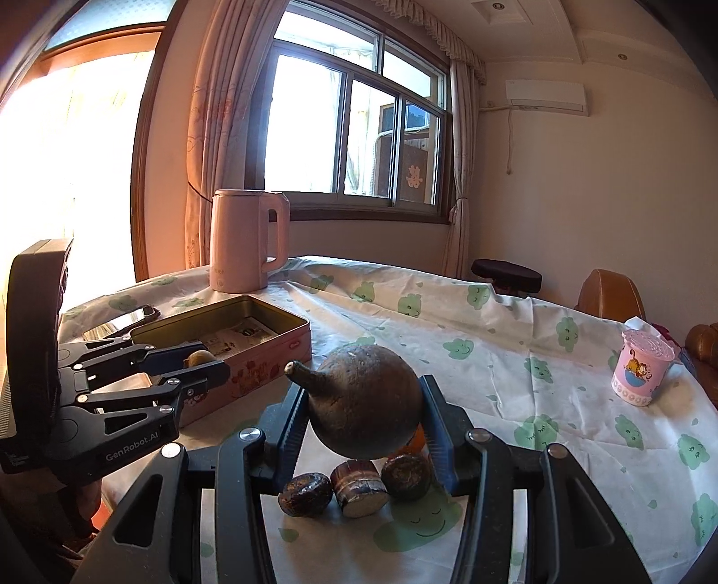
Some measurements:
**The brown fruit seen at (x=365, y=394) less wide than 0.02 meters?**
No.

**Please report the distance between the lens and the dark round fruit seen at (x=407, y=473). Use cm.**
16.4 centimeters.

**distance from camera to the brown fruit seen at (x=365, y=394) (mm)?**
90 millimeters.

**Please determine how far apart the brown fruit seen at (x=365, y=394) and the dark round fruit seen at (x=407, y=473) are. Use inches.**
4.5 inches.

